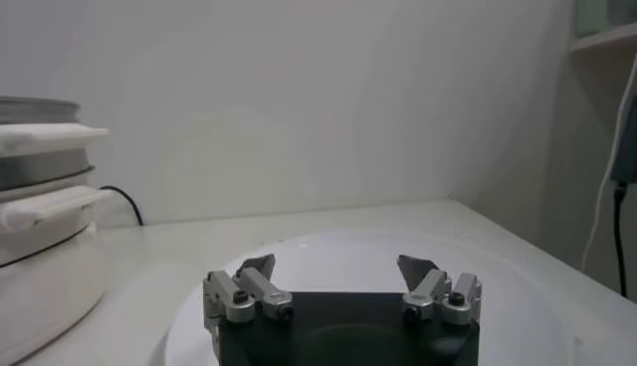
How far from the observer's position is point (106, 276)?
0.39 metres

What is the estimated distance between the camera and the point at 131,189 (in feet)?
2.11

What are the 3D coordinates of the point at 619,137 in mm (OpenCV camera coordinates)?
(428, -71, 471)

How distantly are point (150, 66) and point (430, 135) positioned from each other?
0.54 meters

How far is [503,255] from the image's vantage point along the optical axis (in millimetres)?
411

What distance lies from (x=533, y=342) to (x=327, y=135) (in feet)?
1.55

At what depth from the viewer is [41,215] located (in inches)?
10.24

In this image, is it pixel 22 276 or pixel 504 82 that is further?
pixel 504 82

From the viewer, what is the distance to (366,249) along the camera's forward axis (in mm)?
445

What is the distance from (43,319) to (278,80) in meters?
0.47

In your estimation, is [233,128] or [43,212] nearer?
[43,212]

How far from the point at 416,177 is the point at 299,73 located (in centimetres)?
30.5

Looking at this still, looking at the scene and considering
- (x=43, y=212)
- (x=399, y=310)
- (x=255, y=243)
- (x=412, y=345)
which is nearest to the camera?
(x=412, y=345)

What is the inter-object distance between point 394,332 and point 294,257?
0.982 ft

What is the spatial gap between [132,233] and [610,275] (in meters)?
0.94

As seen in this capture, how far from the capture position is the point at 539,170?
2.205 ft

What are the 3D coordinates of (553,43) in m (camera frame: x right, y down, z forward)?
(0.438, -0.272, 0.619)

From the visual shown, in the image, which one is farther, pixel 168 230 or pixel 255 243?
pixel 168 230

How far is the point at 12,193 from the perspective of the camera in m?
0.26

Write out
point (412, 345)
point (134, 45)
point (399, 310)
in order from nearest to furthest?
point (412, 345), point (399, 310), point (134, 45)

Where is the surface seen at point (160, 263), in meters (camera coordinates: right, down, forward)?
(-0.233, 0.110, 0.473)

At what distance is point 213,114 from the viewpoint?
0.62 meters

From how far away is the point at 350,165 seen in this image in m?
0.65
